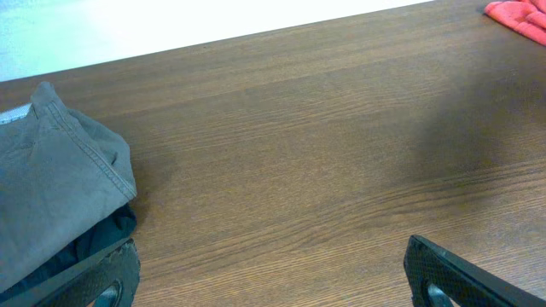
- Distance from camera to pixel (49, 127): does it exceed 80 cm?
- No
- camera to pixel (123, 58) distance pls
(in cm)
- Somewhere near 53.0 cm.
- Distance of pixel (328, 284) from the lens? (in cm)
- Maybe 30.0 cm.
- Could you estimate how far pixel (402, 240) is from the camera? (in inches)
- 12.7 in from the camera.
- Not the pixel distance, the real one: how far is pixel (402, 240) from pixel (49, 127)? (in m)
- I'd say 0.454 m.
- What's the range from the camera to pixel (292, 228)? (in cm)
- It's about 33.6 cm away.
